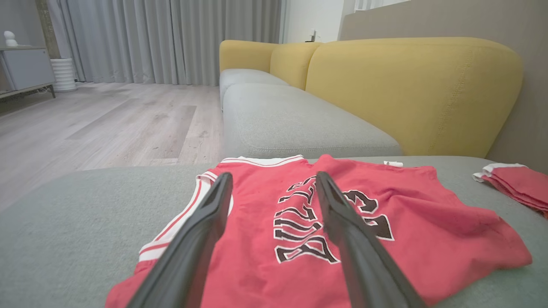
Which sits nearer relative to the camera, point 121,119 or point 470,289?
point 470,289

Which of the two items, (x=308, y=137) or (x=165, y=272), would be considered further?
(x=308, y=137)

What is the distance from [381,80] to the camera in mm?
842

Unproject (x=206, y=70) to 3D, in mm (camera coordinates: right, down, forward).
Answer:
(-1047, -1445, 3225)

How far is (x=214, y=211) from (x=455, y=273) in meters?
0.236

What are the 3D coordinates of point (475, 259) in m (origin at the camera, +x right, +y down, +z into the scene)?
(0.196, 0.094, 0.195)

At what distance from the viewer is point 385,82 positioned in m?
0.820

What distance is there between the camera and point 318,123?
699mm

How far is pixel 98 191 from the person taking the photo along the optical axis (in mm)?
299

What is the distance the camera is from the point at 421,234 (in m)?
0.244

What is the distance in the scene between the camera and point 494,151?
709mm

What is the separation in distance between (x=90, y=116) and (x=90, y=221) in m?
1.918

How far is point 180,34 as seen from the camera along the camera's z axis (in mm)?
2923

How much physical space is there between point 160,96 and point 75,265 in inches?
103.86

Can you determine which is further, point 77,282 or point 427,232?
point 427,232

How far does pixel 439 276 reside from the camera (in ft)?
0.618

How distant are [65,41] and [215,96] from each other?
2114 mm

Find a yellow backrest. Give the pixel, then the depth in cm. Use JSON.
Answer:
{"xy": [411, 93], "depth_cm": 71.2}
